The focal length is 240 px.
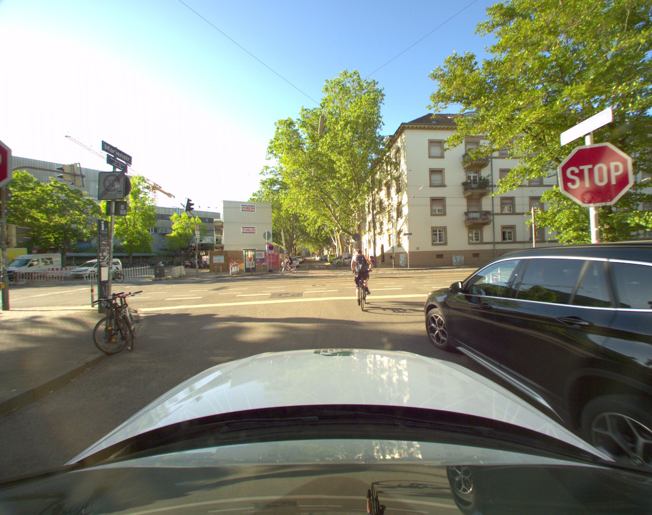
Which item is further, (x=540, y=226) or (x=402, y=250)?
(x=402, y=250)

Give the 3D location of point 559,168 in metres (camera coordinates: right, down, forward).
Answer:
(3.46, -1.31, 3.69)

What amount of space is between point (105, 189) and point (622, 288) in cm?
776

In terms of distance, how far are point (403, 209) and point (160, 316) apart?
25290mm

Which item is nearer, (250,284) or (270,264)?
(250,284)

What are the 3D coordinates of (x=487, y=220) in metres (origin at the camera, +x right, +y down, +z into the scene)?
(16.80, -3.72, 26.07)

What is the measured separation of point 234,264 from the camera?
957 inches

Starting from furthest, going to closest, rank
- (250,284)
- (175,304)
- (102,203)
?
1. (250,284)
2. (175,304)
3. (102,203)

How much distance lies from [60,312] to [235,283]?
8508 millimetres

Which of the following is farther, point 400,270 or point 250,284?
point 400,270

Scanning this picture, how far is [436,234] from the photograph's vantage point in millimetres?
31047

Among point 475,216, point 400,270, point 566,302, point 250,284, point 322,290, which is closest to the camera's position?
point 566,302

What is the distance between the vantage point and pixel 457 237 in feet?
87.8

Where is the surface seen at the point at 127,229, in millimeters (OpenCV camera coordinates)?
(-32908, -4182, 39627)

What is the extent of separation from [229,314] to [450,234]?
84.2ft

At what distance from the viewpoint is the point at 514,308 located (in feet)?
7.80

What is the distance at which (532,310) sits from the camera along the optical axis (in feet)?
7.02

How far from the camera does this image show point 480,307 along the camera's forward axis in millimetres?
2920

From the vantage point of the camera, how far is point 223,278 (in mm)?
21399

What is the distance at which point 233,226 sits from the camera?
30954mm

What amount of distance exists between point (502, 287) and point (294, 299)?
719cm

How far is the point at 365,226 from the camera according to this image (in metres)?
53.4

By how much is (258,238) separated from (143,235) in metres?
23.5
